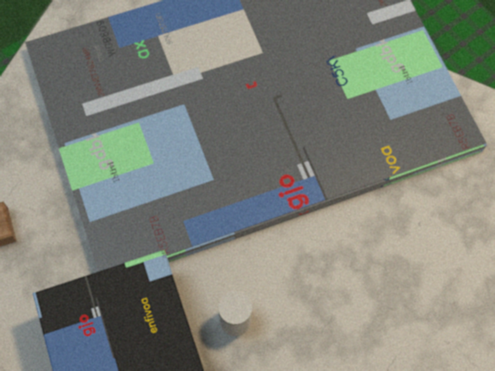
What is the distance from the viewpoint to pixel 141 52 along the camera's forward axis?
50.5 centimetres

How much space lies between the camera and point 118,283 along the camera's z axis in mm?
419

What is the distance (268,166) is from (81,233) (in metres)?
0.114

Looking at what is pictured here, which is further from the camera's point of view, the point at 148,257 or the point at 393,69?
the point at 393,69

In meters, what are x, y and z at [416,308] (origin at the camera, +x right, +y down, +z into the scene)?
(0.094, 0.069, 0.457)

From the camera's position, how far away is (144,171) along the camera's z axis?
47.5cm

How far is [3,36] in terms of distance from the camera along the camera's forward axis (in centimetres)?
122.1

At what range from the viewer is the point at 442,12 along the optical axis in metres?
0.532

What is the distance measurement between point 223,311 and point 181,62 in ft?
0.535

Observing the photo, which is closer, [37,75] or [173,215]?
[173,215]

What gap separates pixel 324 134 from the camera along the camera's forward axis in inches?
19.09

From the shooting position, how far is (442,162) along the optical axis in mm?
483

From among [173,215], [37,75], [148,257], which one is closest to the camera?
[148,257]

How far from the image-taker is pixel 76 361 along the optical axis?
404 millimetres

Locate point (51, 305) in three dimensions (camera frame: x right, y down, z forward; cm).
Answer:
(-9.9, 6.1, 41.4)

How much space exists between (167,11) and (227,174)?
0.117m

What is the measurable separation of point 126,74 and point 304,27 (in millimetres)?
114

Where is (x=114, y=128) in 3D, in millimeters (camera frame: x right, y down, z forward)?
(-78, -34, 485)

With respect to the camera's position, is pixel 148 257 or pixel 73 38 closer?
pixel 148 257

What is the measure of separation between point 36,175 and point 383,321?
21.7cm

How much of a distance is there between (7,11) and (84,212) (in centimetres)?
86.5

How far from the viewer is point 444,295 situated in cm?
46.0

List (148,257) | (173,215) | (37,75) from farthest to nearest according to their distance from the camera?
(37,75)
(173,215)
(148,257)
